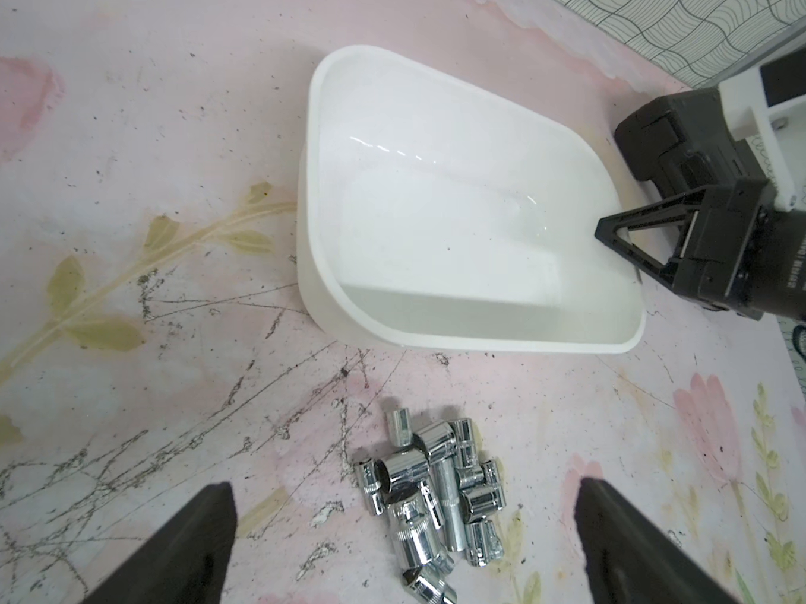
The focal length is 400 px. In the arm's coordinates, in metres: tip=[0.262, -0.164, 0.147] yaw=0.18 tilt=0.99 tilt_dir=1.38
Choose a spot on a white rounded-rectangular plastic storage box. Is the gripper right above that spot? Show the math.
White rounded-rectangular plastic storage box: pixel (454, 195)
Spot straight below the gripper: (284, 491)
Offset right in the image ≈ 0.104 m
Offset up in the image ≈ 0.190 m
Image right, in the arm's axes = (cos(yaw), sin(yaw)) = (cos(0.18), sin(0.18)) = (0.984, 0.179)
Image up, in the arm's axes = (-sin(yaw), cos(yaw)) = (-0.179, 0.984)
Move = offset right × image right + offset up × image up = 0.104 × (0.984, 0.179) + 0.190 × (-0.179, 0.984) = (0.068, 0.206) m
Target = tip + move = (0.262, -0.164) + (0.068, 0.206) = (0.330, 0.042) m
Distance to move = √(0.068² + 0.206²) = 0.217 m
Lined up (within 0.02 m)? 0.217 ≥ 0.02, so no
